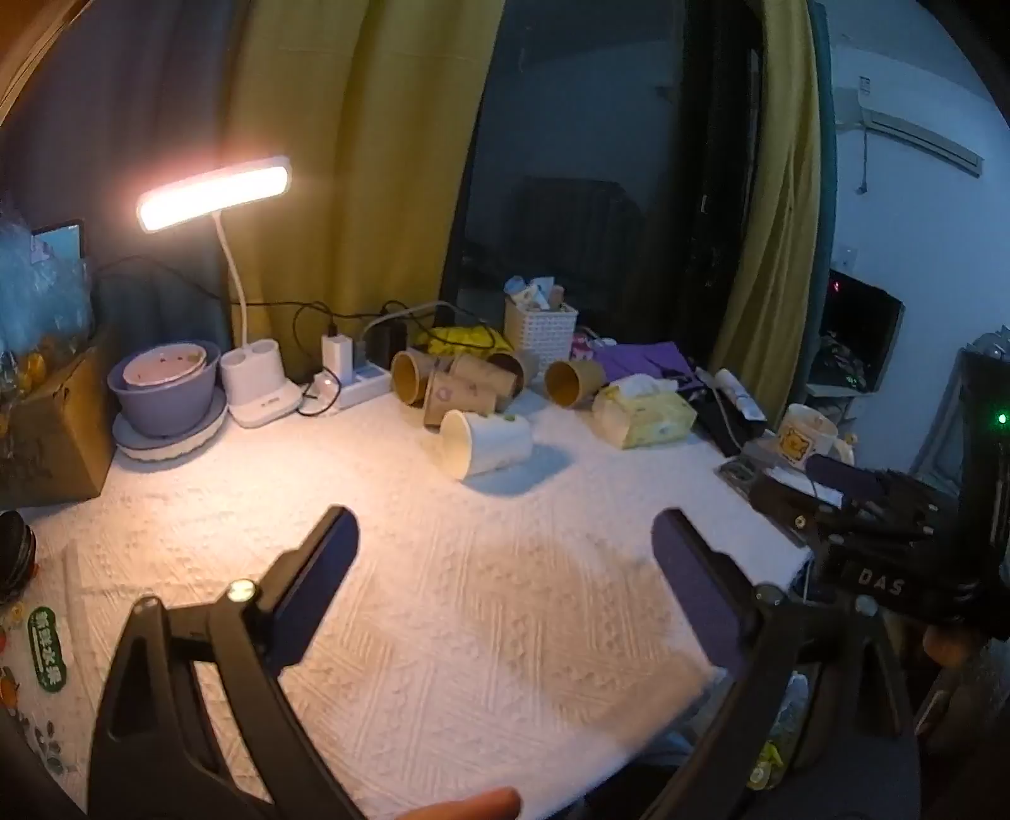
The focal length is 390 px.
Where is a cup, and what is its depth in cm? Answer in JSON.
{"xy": [478, 445], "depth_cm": 37.1}
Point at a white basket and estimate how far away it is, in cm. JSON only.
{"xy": [541, 331], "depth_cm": 61.0}
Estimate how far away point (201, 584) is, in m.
0.215
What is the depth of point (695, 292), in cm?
102.7
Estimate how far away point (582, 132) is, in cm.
68.8
